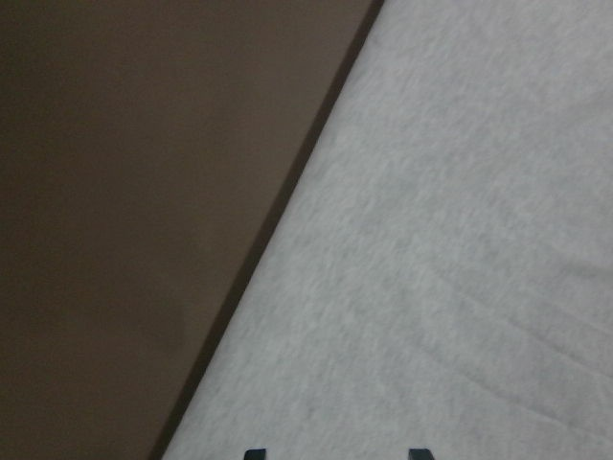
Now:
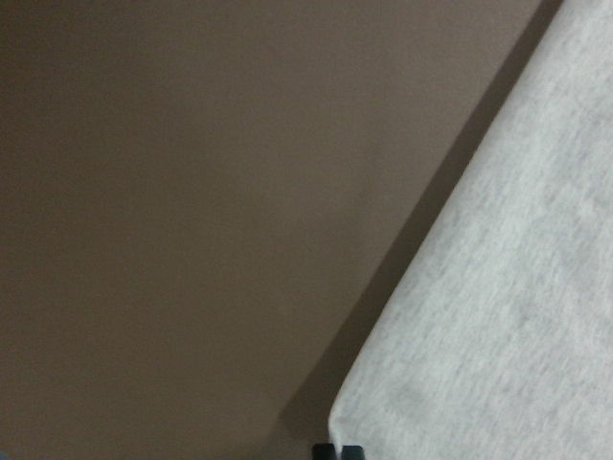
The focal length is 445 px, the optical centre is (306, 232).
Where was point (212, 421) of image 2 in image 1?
out of view
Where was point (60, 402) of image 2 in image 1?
out of view
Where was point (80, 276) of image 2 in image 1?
out of view
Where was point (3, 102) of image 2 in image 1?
out of view
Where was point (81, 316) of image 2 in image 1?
out of view
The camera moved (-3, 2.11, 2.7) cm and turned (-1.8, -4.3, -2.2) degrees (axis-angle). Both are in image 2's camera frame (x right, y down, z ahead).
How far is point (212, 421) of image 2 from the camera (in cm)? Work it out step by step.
Match in image 1: out of view, so can't triangulate
Depth by eye ≈ 15.6 cm
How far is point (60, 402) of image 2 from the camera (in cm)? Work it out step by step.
Match in image 1: out of view, so can't triangulate
Depth by eye ≈ 14.6 cm
